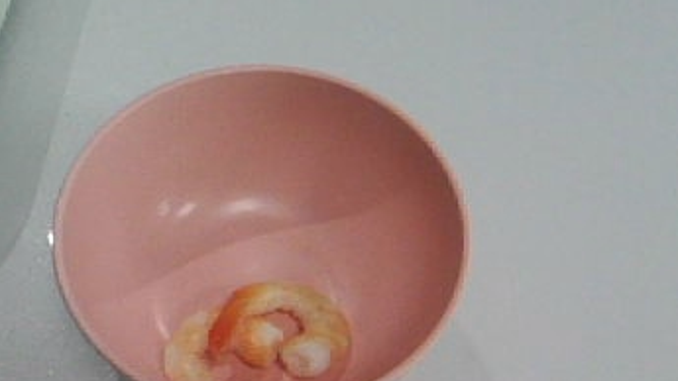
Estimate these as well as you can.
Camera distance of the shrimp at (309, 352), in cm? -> 32.8 centimetres.
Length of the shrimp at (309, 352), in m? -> 0.046 metres.
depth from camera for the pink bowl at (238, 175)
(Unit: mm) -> 361 millimetres.
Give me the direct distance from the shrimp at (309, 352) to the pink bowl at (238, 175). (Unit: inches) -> 3.0 inches.
